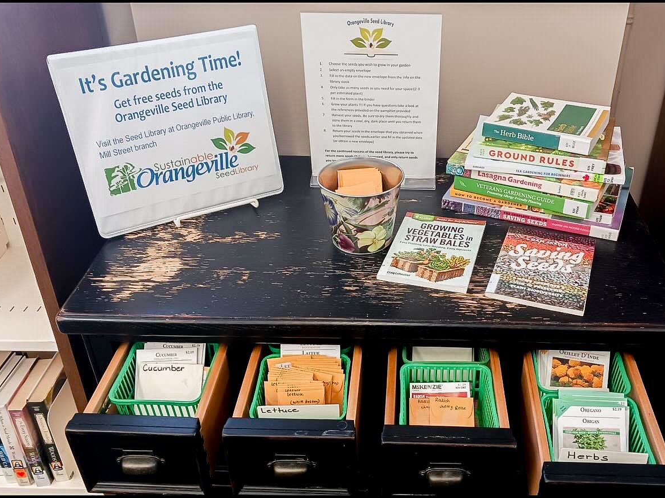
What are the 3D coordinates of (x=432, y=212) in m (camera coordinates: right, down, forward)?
(0.19, -0.07, 1.20)

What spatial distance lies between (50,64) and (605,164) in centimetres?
90

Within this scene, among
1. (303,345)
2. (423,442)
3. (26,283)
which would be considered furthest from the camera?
(26,283)

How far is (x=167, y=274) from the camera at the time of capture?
1.09 meters

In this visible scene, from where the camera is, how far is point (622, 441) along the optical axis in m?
0.93

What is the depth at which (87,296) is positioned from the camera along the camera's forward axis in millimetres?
1055

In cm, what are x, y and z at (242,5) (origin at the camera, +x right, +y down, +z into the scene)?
(-18, -49, 131)

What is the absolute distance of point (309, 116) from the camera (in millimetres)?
1250

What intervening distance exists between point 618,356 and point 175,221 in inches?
31.8

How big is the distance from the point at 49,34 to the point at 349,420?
824 millimetres

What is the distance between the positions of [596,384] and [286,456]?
0.49 m

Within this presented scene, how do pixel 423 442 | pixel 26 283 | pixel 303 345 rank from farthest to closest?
pixel 26 283 → pixel 303 345 → pixel 423 442

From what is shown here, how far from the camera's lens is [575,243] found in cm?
109

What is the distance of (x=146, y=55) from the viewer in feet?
3.60

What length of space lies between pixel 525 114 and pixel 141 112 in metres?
0.67

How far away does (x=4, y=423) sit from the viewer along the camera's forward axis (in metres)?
1.26

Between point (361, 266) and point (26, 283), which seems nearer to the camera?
point (361, 266)

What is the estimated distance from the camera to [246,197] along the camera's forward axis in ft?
4.14

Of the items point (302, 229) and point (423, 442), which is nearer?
point (423, 442)

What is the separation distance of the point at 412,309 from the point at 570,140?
1.30 ft

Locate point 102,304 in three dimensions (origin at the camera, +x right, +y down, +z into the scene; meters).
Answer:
(-0.36, 0.09, 1.04)

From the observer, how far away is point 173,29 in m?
1.36

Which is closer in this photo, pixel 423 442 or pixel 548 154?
pixel 423 442
